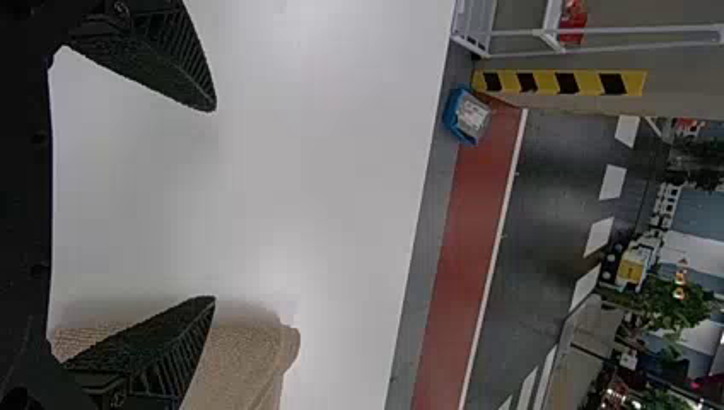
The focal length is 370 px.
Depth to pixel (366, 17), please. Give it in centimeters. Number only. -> 34.5
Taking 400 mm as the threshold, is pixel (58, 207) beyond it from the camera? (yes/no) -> no
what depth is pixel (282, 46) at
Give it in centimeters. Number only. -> 28.9
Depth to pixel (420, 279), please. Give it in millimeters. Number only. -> 2179
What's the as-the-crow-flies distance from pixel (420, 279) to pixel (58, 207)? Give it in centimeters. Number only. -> 208.5
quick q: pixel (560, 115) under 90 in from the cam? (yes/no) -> no
